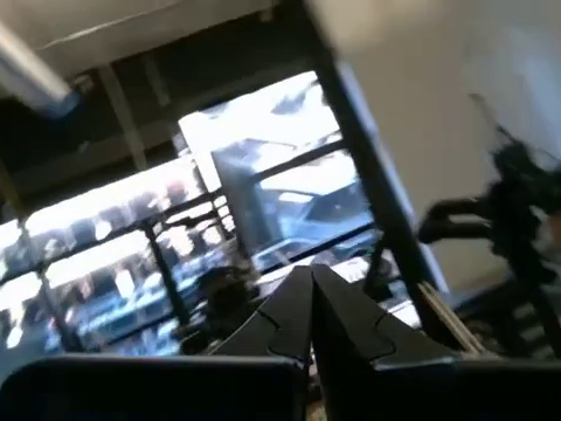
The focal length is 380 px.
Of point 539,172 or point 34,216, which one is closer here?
point 539,172

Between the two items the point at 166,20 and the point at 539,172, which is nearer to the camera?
the point at 539,172

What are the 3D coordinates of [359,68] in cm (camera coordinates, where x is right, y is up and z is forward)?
(63.7, 114.7, 306.7)

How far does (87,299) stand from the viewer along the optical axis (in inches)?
118.06

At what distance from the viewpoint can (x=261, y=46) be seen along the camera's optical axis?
338.9 cm

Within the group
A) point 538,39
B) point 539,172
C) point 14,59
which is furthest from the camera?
point 538,39

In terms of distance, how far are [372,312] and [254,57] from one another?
11.744ft

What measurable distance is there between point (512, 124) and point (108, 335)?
366.1cm

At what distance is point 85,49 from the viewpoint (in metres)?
2.872

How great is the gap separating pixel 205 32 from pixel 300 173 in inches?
59.35

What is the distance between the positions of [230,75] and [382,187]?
9.364ft

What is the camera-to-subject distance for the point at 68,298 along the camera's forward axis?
2.979 m

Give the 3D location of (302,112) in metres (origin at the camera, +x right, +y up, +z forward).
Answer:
(0.193, 0.876, 3.414)

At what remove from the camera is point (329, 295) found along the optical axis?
83 millimetres

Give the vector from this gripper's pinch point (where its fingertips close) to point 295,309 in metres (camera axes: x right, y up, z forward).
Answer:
(-0.006, 0.001, -0.035)

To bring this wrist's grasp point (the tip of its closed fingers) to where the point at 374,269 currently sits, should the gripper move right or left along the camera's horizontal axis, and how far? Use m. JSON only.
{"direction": "right", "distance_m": 0.180}

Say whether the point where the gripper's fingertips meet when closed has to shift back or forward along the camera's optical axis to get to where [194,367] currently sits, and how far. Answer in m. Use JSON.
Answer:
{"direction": "back", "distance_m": 0.077}

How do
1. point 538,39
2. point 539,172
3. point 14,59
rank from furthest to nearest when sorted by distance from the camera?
point 538,39, point 14,59, point 539,172

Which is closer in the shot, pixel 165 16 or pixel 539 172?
pixel 539 172

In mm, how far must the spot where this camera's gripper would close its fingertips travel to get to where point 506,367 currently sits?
76

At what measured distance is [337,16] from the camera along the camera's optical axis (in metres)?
3.051

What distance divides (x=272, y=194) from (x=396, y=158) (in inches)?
42.55

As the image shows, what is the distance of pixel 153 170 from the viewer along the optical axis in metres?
3.163

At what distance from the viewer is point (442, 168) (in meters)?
3.116

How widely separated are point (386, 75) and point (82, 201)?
2680 millimetres

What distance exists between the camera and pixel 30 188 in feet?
9.701

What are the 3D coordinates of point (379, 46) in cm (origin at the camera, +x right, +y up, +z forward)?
(79.6, 132.5, 305.9)
